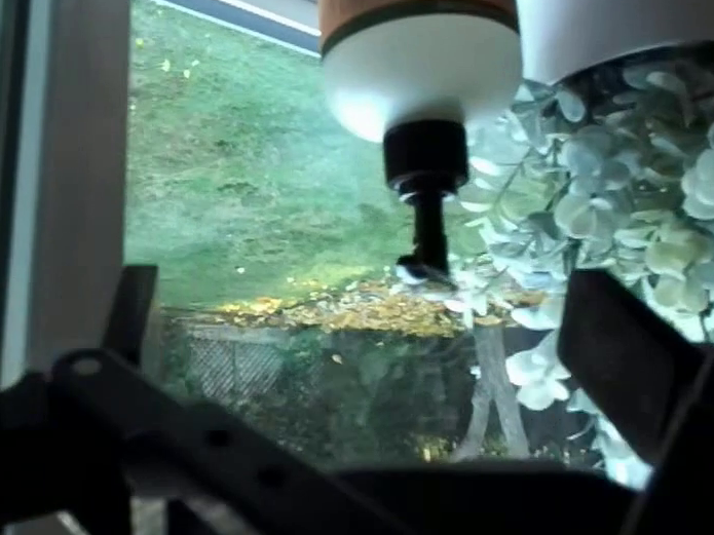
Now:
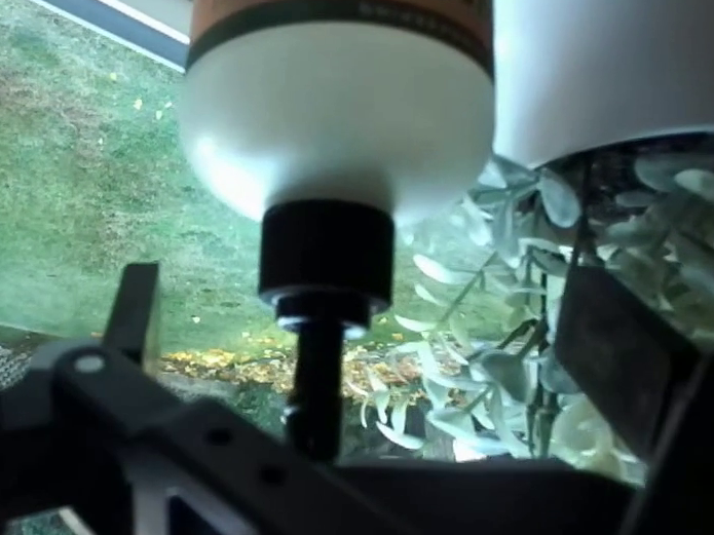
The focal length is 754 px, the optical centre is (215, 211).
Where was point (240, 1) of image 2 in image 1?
[360, 8]
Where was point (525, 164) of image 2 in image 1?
[546, 82]
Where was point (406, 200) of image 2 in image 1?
[471, 115]
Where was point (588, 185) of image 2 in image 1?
[592, 91]
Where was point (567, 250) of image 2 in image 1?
[579, 137]
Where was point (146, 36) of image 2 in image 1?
[258, 23]
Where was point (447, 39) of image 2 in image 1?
[489, 16]
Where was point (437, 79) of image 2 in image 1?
[485, 41]
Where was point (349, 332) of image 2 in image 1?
[446, 197]
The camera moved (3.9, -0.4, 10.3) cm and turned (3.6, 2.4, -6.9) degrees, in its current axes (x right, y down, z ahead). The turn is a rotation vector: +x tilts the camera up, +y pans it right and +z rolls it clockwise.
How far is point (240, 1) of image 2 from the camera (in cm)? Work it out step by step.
Same point in image 1: (360, 8)
Lens distortion: small
Corrected for the turn = (360, 8) rotated by (-3.6, -2.4, 6.9) degrees = (346, 76)
Disparity in x = 346 - 240 = 106 px
Pixels from centre = 346 - 215 = 131 px
Depth = (focal length × move right - pixels from centre × move ahead) / disparity = (754 × 3.9 - 131 × 10.3) / 106 = (2940.6 - 1349.3) / 106 = 1591.3 / 106 = 15.0 cm
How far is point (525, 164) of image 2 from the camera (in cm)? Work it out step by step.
Same point in image 1: (546, 82)
Lens distortion: small
Corrected for the turn = (546, 82) rotated by (-3.6, -2.4, 6.9) degrees = (517, 170)
Disparity in x = 517 - 525 = -8 px, too small to triangulate
Estimated depth ≈ 21.4 cm
